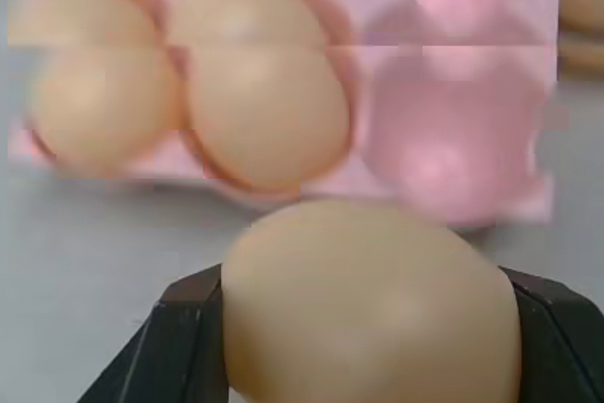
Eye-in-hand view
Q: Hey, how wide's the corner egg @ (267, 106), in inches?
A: Maybe 1.5 inches.
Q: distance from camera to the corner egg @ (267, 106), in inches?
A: 5.4 inches, roughly.
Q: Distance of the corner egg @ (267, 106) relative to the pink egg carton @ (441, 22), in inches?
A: Around 2.7 inches.
